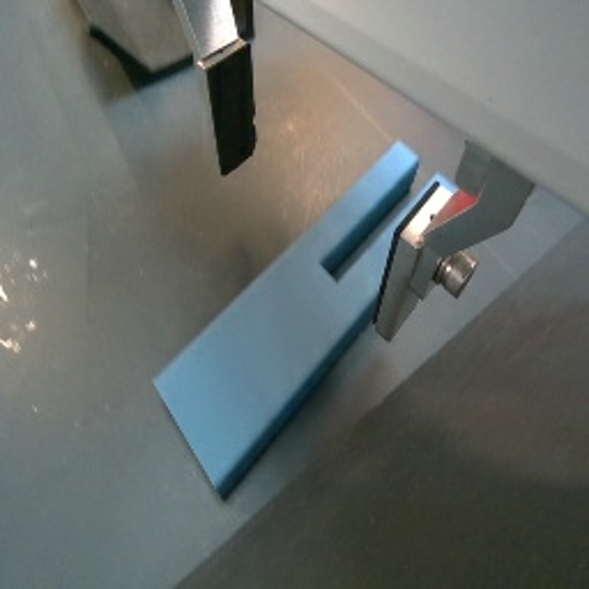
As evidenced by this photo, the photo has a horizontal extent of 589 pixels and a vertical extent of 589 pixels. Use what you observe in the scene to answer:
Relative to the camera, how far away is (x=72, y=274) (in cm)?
17.1

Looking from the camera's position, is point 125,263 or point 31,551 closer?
point 31,551

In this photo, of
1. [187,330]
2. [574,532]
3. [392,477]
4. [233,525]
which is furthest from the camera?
[187,330]

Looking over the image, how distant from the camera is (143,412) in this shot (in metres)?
0.14

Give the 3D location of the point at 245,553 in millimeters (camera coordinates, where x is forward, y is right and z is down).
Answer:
(110, -13, 60)

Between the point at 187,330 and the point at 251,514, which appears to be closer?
the point at 251,514

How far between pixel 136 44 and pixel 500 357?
0.25 metres

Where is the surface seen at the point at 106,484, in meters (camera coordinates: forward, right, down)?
(0.133, -0.067, 0.053)

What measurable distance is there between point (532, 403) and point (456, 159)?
0.14 m

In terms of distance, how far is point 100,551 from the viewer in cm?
12.4

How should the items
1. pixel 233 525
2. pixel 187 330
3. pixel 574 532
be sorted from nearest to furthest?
pixel 574 532 → pixel 233 525 → pixel 187 330

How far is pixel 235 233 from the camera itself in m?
0.18

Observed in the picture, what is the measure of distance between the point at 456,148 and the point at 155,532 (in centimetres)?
21.3

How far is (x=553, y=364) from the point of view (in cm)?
11.0

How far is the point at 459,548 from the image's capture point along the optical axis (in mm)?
80

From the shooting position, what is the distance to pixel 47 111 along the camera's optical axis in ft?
0.72

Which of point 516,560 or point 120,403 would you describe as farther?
point 120,403

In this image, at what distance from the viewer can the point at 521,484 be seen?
0.08m

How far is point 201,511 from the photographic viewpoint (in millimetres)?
129

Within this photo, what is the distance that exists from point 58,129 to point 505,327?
249mm

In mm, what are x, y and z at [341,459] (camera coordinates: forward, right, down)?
(123, 19, 42)

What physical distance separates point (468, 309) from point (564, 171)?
0.12 metres

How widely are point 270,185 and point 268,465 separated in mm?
111
